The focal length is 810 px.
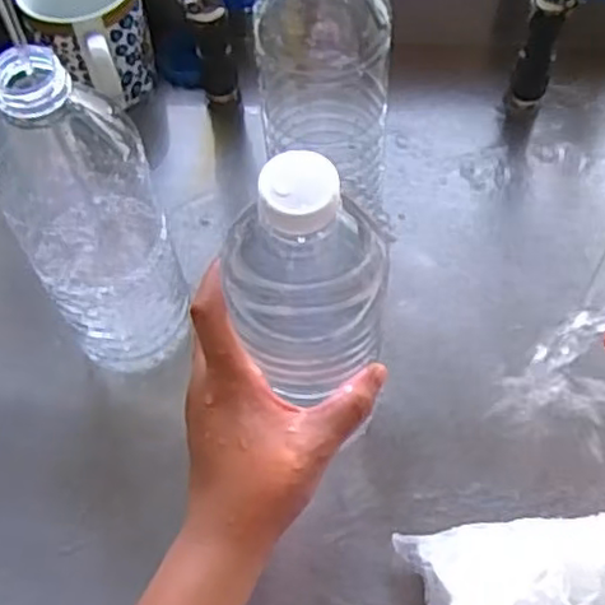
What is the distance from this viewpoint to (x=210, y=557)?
1.224ft

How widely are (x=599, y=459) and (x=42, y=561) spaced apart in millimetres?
347

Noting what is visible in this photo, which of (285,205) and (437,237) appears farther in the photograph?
(437,237)

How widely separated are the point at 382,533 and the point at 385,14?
304 mm

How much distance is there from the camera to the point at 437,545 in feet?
1.517

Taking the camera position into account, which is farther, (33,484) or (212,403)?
(33,484)

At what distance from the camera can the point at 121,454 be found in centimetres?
52.9

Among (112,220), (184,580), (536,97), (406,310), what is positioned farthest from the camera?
(536,97)

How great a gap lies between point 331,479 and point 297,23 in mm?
273

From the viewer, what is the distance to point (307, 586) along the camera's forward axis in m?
0.484

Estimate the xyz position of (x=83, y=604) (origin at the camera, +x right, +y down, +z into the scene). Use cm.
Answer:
(-13.0, 17.9, 49.0)

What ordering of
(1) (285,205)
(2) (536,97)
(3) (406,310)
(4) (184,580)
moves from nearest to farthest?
(1) (285,205)
(4) (184,580)
(3) (406,310)
(2) (536,97)

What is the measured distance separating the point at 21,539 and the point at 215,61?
367 mm

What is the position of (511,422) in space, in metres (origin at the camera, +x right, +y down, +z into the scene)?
(0.134, 0.077, 0.523)

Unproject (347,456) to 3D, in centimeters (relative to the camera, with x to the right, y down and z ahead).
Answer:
(2.8, 9.7, 51.6)

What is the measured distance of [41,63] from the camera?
35.1cm

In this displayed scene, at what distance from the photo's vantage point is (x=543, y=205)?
1.979ft

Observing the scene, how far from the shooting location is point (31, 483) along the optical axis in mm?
520

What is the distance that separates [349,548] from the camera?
496mm

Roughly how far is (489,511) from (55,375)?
0.298 meters

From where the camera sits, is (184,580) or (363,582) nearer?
(184,580)

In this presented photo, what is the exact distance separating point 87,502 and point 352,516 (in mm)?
166

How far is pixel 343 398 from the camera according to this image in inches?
15.66
